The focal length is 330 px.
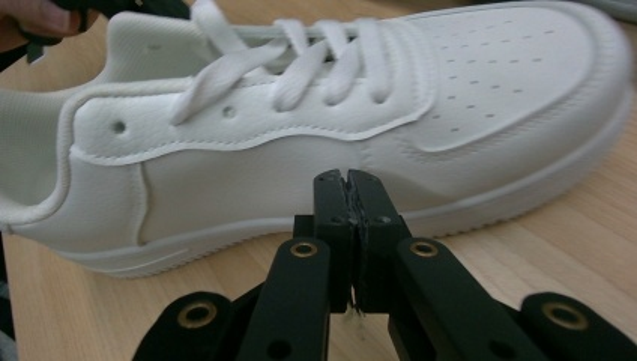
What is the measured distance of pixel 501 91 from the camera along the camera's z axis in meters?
0.105

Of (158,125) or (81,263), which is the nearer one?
(158,125)

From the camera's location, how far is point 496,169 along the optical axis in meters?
0.123

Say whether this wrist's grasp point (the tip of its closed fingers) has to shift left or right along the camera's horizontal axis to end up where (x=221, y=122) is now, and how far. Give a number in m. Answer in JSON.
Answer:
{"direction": "left", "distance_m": 0.044}

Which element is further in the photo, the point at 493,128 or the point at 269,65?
the point at 269,65

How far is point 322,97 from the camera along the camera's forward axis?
107 millimetres

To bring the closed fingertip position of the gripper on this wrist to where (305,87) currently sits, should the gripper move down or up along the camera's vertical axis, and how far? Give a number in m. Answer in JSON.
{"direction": "up", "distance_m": 0.039}

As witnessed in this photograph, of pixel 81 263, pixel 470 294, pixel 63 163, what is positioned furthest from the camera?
pixel 81 263

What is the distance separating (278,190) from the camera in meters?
0.133

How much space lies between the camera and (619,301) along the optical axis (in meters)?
0.117

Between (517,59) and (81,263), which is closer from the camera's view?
(517,59)

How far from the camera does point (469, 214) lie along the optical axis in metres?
0.136

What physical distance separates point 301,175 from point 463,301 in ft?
0.270

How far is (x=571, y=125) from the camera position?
114 millimetres

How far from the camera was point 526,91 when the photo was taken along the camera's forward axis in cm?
10.2

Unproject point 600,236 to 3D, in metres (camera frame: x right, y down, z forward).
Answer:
(0.113, 0.022, 0.129)

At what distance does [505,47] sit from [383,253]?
0.305 ft

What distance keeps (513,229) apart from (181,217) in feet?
0.477

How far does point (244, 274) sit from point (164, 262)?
0.141ft

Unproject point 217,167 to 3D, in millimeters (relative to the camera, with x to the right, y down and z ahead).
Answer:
(-39, -5, 127)

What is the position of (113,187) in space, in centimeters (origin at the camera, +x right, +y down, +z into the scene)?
(-7.9, 0.2, 12.6)

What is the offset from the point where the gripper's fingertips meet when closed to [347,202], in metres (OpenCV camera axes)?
(0.000, -0.002, -0.018)

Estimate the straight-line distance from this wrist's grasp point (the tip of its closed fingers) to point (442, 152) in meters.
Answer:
0.043

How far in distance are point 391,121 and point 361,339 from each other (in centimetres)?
9.1

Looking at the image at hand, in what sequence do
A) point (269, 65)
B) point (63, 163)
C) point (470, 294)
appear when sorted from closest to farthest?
point (470, 294) < point (63, 163) < point (269, 65)

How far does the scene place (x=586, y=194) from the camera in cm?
13.8
